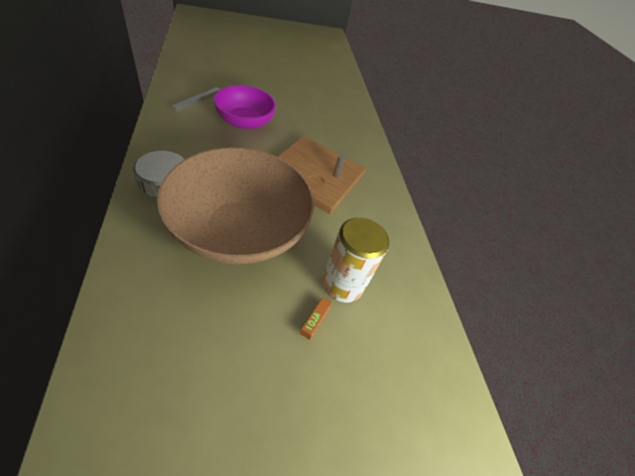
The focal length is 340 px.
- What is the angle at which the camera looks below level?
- Approximately 50°.
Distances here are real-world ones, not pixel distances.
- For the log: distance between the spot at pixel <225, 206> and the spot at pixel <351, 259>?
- Approximately 26.1 centimeters.
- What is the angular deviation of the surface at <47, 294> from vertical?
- Approximately 0°.
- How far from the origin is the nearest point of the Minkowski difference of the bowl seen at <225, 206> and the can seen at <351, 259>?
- Approximately 4.8 centimeters.
